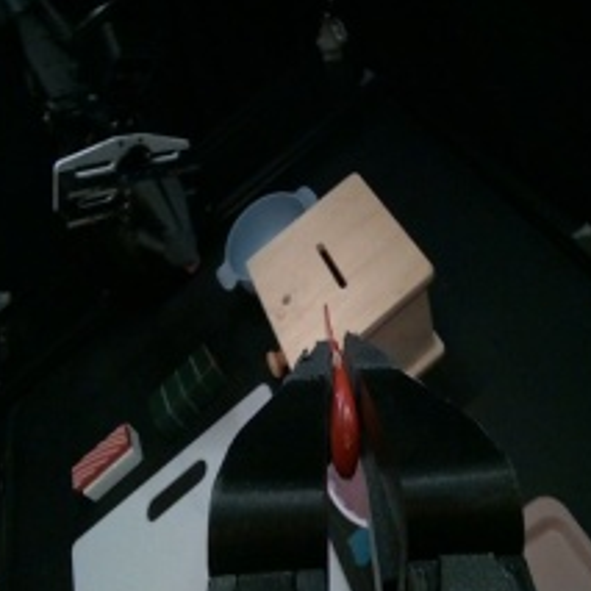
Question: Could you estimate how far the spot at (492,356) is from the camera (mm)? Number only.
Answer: 459

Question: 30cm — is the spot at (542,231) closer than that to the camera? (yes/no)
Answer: No

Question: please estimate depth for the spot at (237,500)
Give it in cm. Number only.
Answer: 7.2

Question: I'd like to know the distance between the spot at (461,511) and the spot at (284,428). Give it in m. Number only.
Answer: 0.036

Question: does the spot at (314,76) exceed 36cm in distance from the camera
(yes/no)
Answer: Yes

